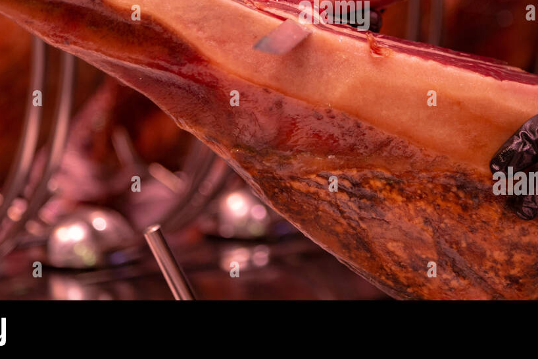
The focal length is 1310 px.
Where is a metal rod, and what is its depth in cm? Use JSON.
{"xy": [168, 264], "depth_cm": 98.9}
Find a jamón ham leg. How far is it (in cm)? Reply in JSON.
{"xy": [337, 121], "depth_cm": 96.9}
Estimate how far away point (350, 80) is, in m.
0.97
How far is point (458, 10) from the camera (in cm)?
198.2
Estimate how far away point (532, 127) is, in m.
0.96
